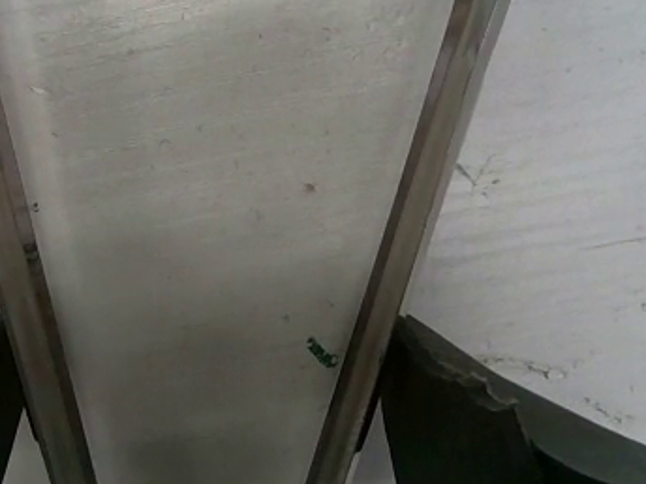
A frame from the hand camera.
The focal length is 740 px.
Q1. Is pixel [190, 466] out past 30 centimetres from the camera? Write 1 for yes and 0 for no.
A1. 0

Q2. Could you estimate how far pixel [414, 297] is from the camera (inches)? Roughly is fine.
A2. Pixel [414, 297] sits about 6 inches away.

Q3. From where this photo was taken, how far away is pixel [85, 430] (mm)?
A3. Close to 152 millimetres.

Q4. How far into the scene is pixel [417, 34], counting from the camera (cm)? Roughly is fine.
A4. It's about 14 centimetres away.

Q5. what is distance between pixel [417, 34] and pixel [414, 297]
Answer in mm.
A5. I get 51 millimetres.

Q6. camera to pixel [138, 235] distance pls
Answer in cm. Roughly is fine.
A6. Pixel [138, 235] sits about 14 centimetres away.

